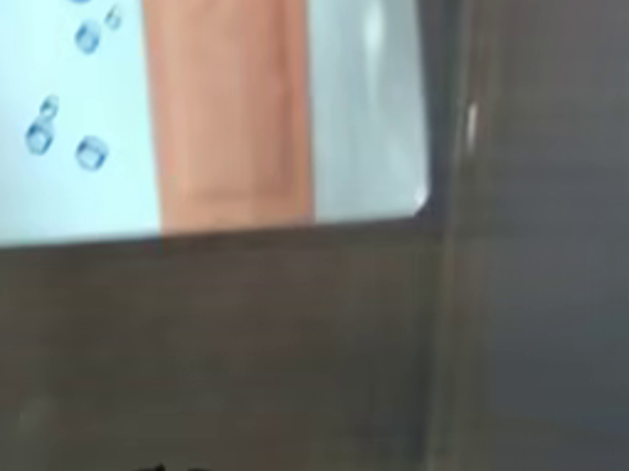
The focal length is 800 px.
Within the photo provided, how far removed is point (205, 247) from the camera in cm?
14.6

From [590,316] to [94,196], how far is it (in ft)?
0.35

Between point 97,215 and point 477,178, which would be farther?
point 477,178

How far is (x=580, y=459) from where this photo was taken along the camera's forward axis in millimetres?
171

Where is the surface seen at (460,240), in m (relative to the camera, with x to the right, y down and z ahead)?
(0.026, 0.001, 0.156)

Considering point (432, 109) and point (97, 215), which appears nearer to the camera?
point (97, 215)

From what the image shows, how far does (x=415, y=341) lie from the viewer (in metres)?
0.16

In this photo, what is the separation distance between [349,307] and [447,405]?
0.094 feet

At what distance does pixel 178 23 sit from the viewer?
0.09 m

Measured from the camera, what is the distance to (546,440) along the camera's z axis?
16.8cm

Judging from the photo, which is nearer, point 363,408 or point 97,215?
point 97,215

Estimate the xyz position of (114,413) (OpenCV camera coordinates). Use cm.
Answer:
(-3.8, 3.4, 14.9)

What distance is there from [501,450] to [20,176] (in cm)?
11.4

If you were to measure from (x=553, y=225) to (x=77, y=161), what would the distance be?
0.321ft

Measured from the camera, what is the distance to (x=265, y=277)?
149 millimetres

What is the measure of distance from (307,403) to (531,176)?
60 mm

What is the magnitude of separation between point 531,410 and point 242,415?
5.7 centimetres

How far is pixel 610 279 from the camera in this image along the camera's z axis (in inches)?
6.45

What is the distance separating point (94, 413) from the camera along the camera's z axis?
148 millimetres

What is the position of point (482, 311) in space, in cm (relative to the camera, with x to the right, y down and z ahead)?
(3.1, 1.4, 16.0)

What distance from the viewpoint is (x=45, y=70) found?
0.299 feet
